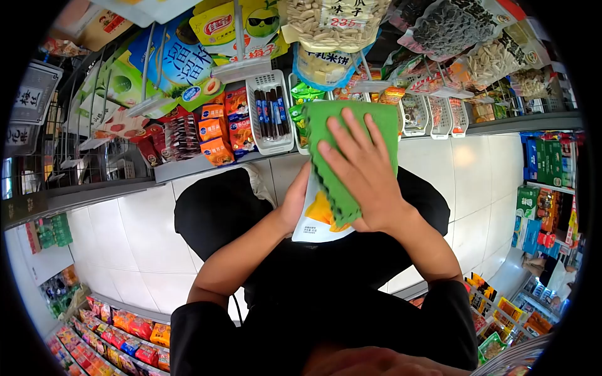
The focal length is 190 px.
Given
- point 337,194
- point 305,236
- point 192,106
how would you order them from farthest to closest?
point 192,106 > point 305,236 > point 337,194

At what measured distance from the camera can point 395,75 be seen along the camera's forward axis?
0.363 m

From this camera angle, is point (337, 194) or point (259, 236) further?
point (259, 236)

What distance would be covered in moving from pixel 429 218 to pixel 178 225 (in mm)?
471

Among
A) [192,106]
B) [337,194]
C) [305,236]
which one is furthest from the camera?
[192,106]

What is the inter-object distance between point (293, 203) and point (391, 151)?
15.5cm

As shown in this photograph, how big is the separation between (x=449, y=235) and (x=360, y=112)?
1.107 metres

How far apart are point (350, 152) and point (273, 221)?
147mm

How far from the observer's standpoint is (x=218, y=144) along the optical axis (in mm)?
571

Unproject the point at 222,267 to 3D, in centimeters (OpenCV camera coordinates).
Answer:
(-12.4, 13.1, 29.1)

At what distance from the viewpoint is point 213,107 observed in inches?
23.68

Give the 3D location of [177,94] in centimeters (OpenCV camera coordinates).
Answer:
(-25.8, -20.8, 32.1)

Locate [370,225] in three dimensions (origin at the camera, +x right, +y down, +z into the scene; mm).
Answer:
(94, 45, 229)

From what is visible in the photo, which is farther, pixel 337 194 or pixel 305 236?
pixel 305 236

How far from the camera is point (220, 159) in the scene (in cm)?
63.0

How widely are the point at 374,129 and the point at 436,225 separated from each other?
22.8 centimetres

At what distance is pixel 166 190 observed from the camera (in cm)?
79.3

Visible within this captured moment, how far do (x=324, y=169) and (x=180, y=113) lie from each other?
0.621 metres

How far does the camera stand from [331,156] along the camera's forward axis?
199 mm

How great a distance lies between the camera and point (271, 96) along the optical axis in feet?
2.141

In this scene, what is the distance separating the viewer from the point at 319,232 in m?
0.282

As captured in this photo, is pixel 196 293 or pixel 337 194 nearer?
pixel 337 194

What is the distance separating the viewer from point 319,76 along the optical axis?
458 mm
